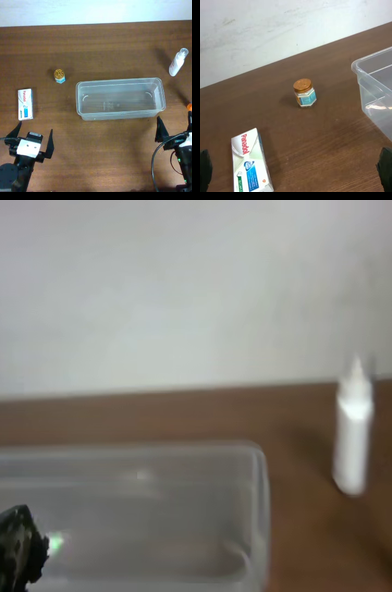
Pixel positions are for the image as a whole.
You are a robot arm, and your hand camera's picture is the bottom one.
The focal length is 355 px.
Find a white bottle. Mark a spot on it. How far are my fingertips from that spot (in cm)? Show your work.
Where the fingertips would meet: pixel (203, 524), depth ≈ 9.5 cm
White bottle: pixel (353, 427), depth ≈ 32.5 cm
Ahead = object depth - fingertip depth = 32.5 - 9.5 = 23.0 cm
Right of the fingertips ≈ 13.8 cm
Down from the fingertips ≈ -0.4 cm
Total distance = sqrt(ahead^2 + right^2 + down^2) = sqrt(23.0^2 + 13.8^2 + (-0.4)^2) = 26.8 cm
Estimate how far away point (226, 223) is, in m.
0.53
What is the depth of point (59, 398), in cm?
68.8
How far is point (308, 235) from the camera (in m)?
0.52
